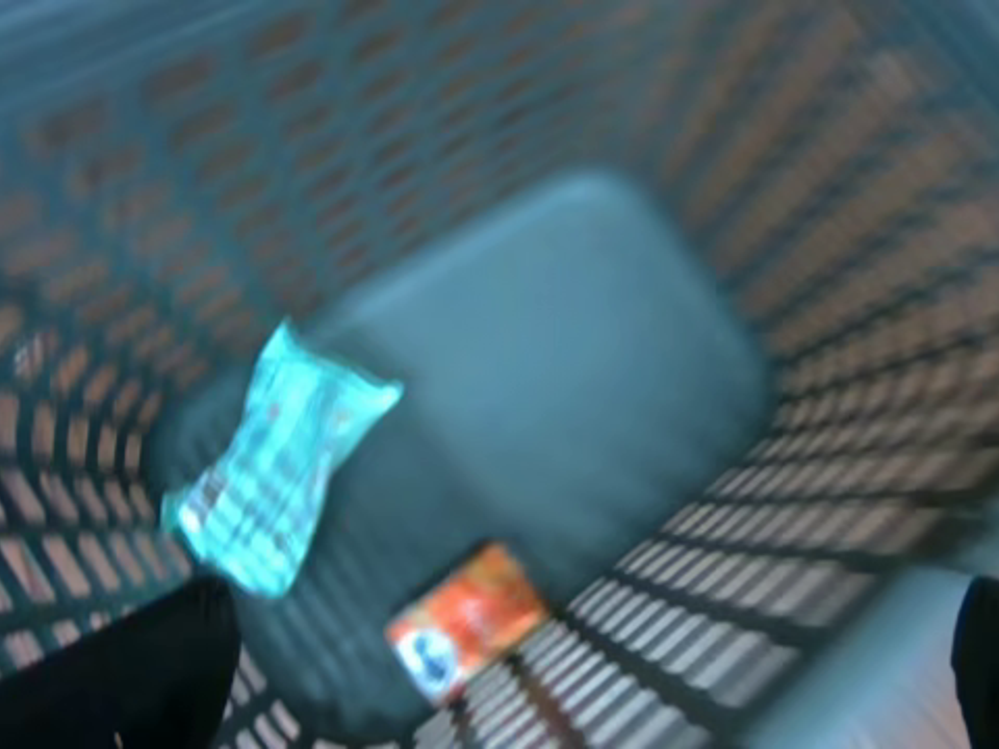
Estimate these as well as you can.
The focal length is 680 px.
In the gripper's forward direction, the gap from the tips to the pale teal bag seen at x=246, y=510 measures 21.9 centimeters.
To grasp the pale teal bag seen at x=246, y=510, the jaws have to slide left.
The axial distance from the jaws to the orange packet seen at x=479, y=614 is 20.9 centimeters.
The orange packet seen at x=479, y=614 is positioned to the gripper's left.
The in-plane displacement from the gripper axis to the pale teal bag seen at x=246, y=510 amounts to 18.0 centimeters left and 14.9 centimeters down.
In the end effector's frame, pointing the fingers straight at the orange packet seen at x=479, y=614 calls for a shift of 5.9 centimeters left and 21.3 centimeters down.
